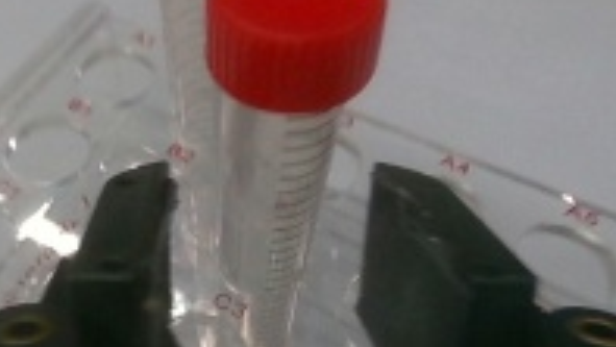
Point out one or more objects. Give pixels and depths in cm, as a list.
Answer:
- red-capped graduated tube (289, 145): 8.7 cm

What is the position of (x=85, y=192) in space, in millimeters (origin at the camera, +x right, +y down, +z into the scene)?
(-43, 4, 126)

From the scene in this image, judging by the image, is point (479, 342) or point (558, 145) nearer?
point (479, 342)

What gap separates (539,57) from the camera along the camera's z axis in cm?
26.4

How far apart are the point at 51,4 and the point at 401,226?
213 mm

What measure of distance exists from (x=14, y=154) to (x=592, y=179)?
0.180 meters

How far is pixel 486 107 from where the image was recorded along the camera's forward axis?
0.807ft

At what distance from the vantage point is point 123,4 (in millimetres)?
261

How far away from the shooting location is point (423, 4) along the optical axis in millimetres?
276

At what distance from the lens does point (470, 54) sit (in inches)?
10.30

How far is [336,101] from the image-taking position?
80 millimetres

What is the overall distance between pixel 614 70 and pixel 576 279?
0.092 metres

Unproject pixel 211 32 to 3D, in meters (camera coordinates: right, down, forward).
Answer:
(-0.011, -0.016, 0.079)

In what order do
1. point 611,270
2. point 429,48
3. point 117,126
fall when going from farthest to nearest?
point 429,48 > point 611,270 > point 117,126

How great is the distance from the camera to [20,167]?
0.127m

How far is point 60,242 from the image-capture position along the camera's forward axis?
11.9cm

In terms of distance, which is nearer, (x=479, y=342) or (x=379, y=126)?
(x=479, y=342)
